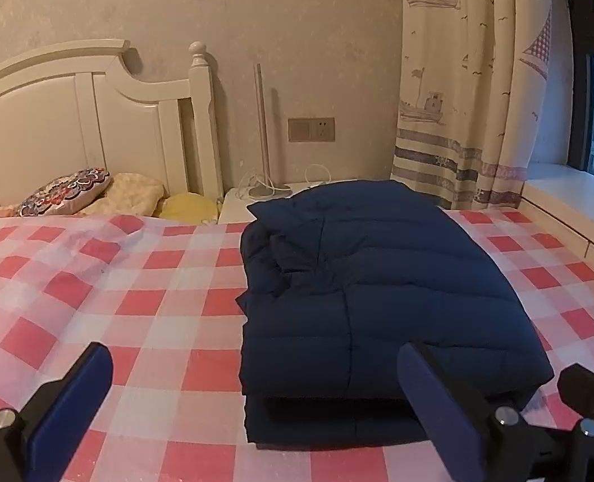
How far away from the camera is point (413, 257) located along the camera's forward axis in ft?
0.901

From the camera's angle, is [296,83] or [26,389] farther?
[296,83]

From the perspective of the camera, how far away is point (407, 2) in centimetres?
86.7

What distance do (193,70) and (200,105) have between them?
12.6 centimetres

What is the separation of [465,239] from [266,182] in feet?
3.270

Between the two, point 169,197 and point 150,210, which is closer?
point 150,210

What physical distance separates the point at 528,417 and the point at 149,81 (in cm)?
135.5

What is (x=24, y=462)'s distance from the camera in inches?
1.82

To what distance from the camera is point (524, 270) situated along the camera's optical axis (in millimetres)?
449

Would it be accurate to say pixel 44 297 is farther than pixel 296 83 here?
No

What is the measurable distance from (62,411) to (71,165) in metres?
1.390

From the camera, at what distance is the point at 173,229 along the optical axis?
0.600 m

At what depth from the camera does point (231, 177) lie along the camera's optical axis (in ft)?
4.187

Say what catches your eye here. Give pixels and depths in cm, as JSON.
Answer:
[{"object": "white headboard", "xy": [71, 125], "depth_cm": 106.6}, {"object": "pillows", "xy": [71, 194], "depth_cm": 86.9}]

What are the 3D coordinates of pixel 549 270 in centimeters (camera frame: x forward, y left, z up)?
(44.5, -40.9, -4.3)

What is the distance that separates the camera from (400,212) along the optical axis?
0.360 m

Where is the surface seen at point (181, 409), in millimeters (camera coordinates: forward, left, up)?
(264, 97, -147)

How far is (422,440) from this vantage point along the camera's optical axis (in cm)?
23.2
